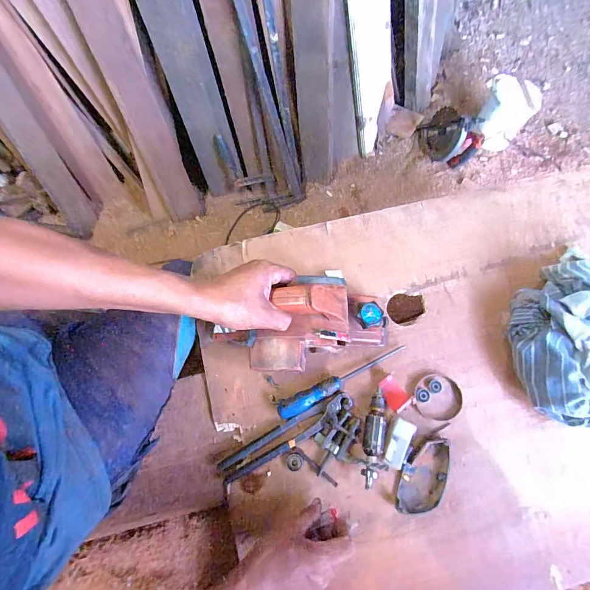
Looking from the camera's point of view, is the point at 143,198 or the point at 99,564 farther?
the point at 143,198

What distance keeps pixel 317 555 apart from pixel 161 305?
1.158ft

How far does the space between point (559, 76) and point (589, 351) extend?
176.8 centimetres

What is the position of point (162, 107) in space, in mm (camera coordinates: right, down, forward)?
(-479, -677, 1285)

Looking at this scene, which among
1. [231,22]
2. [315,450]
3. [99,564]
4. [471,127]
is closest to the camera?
[315,450]

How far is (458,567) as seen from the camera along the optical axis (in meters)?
0.52

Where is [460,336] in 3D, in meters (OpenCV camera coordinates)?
(0.280, 0.071, 0.601)

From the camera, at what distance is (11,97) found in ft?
3.82

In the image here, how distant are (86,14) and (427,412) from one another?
4.539 ft

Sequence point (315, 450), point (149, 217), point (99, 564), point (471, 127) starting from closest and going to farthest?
point (315, 450) → point (99, 564) → point (471, 127) → point (149, 217)

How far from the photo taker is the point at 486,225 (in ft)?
2.10

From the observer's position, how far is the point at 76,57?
44.44 inches

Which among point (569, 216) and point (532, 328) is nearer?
point (532, 328)

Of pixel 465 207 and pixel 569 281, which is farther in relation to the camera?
pixel 465 207

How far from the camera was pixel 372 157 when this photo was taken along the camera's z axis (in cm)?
146.5

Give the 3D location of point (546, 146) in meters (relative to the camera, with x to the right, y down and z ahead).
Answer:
(1.069, -0.630, 1.509)

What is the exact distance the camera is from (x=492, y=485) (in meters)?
0.55

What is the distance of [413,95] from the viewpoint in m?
1.47

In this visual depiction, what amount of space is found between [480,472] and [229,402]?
1.336 ft

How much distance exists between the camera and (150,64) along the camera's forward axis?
3.853 ft

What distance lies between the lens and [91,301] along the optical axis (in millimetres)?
370

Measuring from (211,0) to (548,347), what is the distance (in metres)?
1.34

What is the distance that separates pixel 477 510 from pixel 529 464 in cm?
10.9
